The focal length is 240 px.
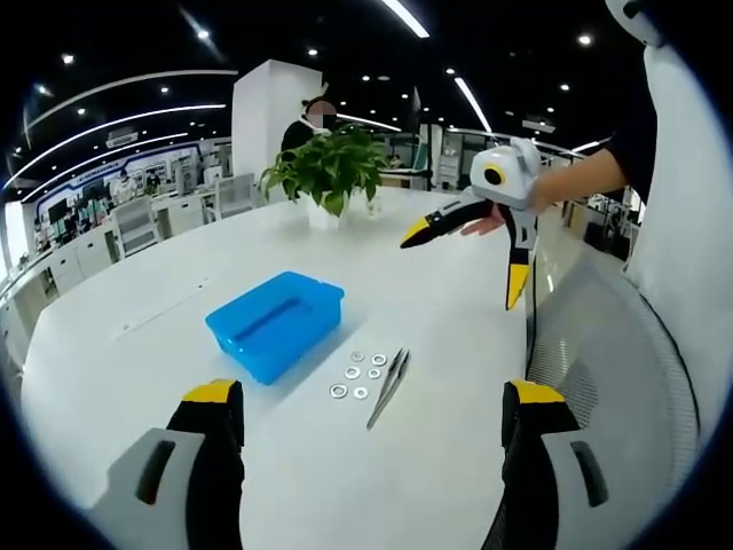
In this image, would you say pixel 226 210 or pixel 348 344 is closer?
pixel 348 344

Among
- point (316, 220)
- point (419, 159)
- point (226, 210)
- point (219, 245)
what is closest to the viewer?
point (219, 245)

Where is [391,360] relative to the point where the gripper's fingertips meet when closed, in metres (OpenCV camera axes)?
(0.021, 0.046, 0.171)

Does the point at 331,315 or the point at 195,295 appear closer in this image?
the point at 331,315

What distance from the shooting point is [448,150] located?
16.426 feet

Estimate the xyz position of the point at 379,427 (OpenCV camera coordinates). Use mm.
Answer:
(8, 149, 203)

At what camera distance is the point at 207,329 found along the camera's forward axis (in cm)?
31.3

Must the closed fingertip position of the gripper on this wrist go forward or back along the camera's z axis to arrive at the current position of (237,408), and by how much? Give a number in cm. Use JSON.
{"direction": "back", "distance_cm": 3.3}

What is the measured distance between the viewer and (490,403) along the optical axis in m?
0.219

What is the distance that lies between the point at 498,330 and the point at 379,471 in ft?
0.889

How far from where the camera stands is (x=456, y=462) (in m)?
0.162

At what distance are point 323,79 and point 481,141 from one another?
3702 mm

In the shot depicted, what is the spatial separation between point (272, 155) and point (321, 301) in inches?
122.42

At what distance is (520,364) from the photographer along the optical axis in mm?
266

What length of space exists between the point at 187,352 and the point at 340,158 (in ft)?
1.882

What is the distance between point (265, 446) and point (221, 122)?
604.2 centimetres

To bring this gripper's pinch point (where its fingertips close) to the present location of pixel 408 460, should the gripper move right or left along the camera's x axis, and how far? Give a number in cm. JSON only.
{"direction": "right", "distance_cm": 3.0}

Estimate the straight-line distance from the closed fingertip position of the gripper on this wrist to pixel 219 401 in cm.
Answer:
7.8

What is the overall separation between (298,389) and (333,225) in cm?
60.7

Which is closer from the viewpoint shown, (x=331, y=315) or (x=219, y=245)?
(x=331, y=315)

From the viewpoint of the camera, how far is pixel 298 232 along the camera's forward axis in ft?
2.458

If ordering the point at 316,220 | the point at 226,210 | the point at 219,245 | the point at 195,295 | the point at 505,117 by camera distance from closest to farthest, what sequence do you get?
the point at 195,295
the point at 219,245
the point at 316,220
the point at 226,210
the point at 505,117

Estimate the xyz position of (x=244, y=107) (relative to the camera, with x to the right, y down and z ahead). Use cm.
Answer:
(-184.9, -245.6, 252.9)

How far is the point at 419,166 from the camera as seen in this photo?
6.222 feet

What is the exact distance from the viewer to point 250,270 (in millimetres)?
492

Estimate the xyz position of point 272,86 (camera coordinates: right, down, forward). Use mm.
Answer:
(-1318, -2508, 2275)

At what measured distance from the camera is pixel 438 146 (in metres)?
5.079
